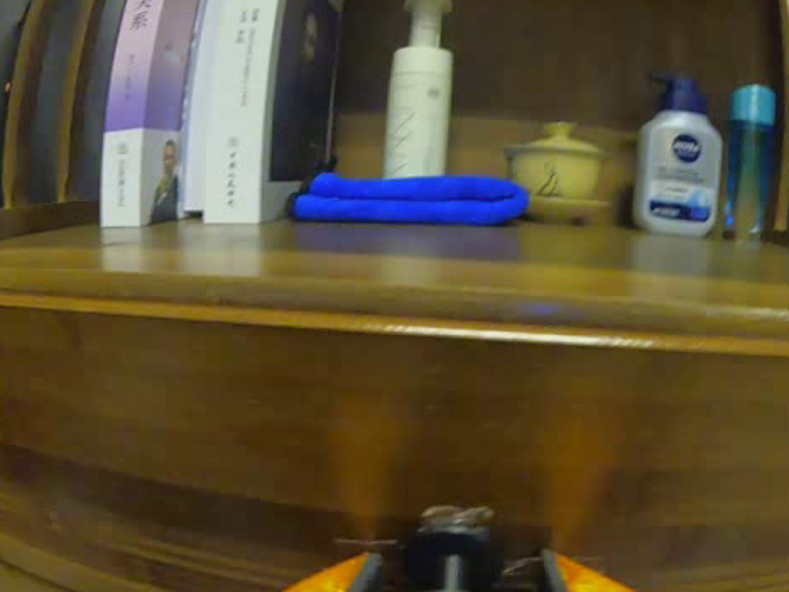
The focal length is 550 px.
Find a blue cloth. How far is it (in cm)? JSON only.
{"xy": [436, 198], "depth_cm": 30.4}
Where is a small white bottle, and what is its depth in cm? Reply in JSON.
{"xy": [676, 142], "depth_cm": 35.2}
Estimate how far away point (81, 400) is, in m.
0.128
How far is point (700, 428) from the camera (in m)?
0.131
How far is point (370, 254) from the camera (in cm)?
17.8
